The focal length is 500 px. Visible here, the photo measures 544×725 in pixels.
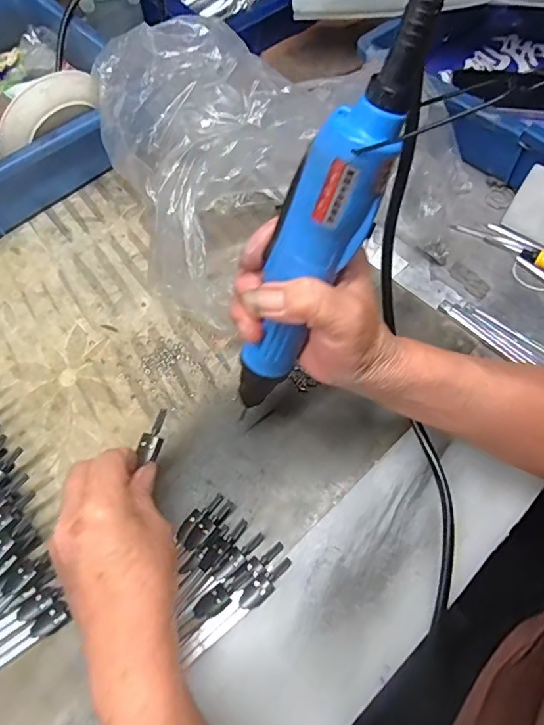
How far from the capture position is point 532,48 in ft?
1.919

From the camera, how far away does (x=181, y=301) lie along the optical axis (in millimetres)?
443

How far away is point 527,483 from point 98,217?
458 millimetres

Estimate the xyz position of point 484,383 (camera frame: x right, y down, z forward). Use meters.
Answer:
(0.124, 0.012, 0.290)

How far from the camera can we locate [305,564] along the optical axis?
344 millimetres

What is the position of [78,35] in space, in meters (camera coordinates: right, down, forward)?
(-0.213, -0.359, 0.524)

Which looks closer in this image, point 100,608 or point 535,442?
point 100,608

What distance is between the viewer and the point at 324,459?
0.388 meters

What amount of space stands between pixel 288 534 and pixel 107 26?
23.43 inches

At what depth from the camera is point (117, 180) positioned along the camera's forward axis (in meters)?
0.529

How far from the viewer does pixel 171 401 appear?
416 millimetres

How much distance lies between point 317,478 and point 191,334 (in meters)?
0.166

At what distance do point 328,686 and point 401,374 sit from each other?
0.635 feet

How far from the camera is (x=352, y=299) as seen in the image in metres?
0.250

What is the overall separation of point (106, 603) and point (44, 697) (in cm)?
12.8

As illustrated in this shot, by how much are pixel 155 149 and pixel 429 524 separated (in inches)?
14.51

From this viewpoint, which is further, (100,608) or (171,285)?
(171,285)

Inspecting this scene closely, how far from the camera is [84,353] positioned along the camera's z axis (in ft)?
1.446

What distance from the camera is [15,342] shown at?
446mm

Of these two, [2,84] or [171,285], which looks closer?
[171,285]

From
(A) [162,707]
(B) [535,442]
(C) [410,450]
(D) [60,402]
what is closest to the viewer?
(A) [162,707]

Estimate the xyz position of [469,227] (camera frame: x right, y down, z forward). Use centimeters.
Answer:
(19.5, -13.4, 48.1)

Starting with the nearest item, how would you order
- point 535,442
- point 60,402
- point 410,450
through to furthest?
point 535,442, point 410,450, point 60,402
